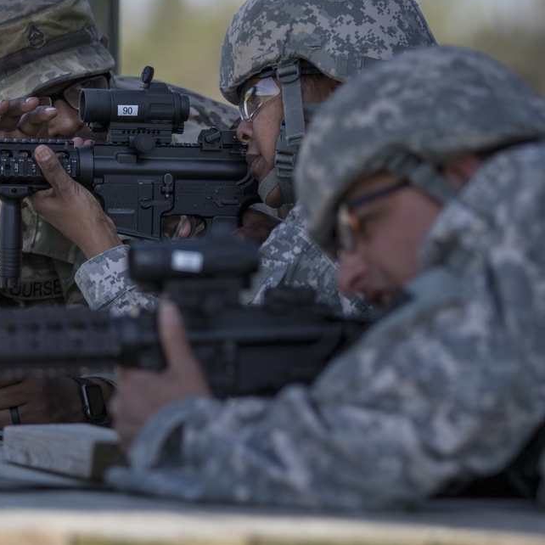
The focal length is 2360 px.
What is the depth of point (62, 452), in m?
5.061
